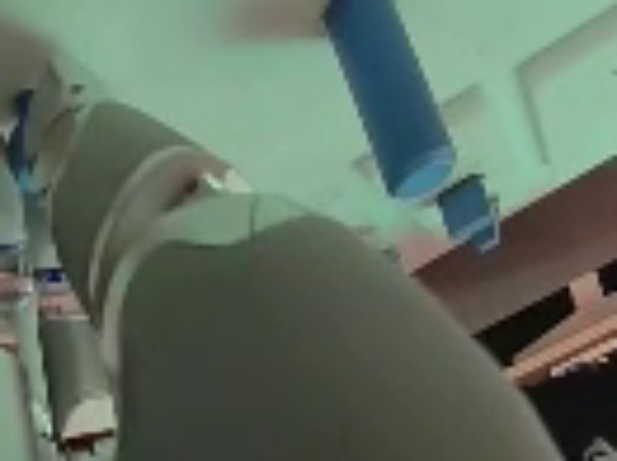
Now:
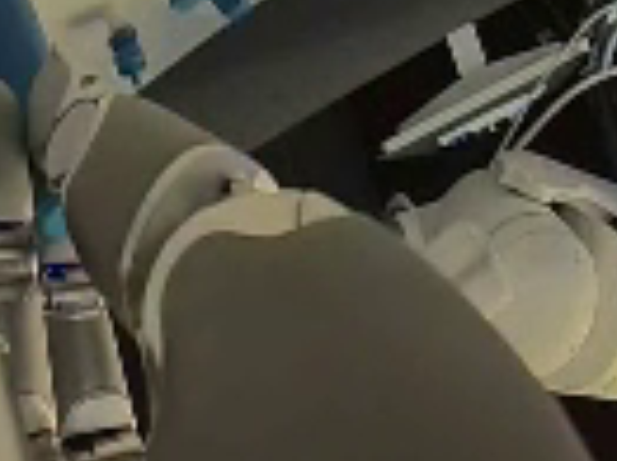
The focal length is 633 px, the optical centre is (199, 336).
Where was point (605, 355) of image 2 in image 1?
out of view
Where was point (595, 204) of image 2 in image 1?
out of view
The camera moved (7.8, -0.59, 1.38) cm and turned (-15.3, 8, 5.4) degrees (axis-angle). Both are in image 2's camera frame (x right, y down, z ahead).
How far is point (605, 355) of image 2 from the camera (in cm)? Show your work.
In image 1: out of view, so can't triangulate
Estimated depth ≈ 32.5 cm
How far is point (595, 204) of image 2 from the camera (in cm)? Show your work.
In image 1: out of view, so can't triangulate
Estimated depth ≈ 31.6 cm
